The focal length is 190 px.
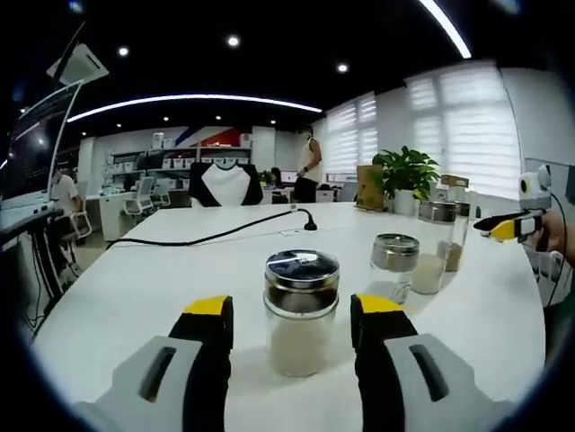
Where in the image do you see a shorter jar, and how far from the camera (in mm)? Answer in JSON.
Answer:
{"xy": [393, 266], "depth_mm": 134}

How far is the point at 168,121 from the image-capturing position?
12.539ft

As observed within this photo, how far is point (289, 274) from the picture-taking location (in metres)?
0.093

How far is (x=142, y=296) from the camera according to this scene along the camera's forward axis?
0.162 metres

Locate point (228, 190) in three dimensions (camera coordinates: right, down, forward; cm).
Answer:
(-38.6, -13.8, 106.6)

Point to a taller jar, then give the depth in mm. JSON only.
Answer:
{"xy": [434, 258], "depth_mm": 180}

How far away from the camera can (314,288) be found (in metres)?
0.088

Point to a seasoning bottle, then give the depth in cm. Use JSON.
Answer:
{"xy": [300, 312], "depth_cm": 8.9}

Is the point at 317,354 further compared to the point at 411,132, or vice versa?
the point at 411,132

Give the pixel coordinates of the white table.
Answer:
(135, 297)

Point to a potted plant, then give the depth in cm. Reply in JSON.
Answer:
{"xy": [409, 175], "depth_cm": 79.7}

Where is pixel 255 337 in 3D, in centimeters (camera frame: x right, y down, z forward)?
(-3.5, 11.1, 14.1)

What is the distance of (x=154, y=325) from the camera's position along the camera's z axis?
0.408 ft

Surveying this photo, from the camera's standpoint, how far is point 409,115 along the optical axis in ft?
6.970

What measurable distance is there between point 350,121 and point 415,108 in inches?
61.31

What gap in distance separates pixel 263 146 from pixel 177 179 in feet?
8.223

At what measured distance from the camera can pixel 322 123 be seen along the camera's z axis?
4285 mm

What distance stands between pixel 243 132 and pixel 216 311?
5.473 m

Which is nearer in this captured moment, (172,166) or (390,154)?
(390,154)

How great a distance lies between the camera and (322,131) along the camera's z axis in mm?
4354

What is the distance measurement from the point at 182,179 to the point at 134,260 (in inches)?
184.28

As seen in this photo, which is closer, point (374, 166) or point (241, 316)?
point (241, 316)

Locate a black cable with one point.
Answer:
[211,238]
